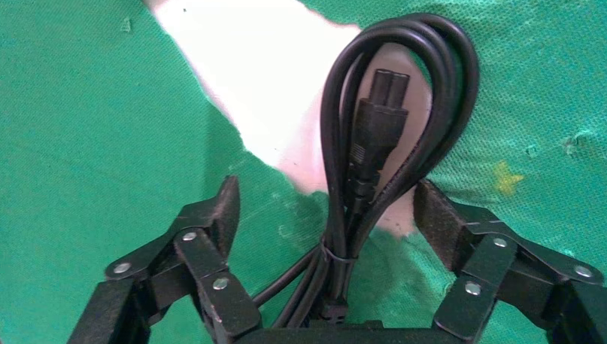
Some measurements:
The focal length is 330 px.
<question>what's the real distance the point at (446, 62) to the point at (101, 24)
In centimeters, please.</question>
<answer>Roughly 18.0 cm in a straight line.</answer>
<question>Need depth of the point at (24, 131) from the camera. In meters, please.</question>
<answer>It's 0.228 m away.</answer>
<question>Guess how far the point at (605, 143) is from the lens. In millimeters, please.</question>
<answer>132 mm from the camera.</answer>
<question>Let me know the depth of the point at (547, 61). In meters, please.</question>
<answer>It's 0.128 m away.</answer>
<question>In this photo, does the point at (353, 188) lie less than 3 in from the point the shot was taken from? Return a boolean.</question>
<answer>false</answer>
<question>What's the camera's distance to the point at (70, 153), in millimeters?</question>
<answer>Roughly 222 mm from the viewpoint.</answer>
